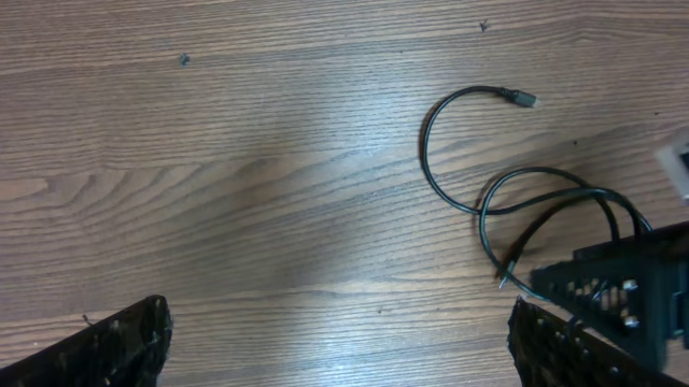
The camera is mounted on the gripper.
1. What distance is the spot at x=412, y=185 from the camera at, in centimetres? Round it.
32 centimetres.
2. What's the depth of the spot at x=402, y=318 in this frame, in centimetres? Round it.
33 centimetres.
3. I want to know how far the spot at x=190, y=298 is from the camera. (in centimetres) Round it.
32 centimetres.
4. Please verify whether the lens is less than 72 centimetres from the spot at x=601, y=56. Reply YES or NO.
YES.
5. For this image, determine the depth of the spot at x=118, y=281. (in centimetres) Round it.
31 centimetres.
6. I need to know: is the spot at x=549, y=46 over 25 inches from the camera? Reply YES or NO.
NO.
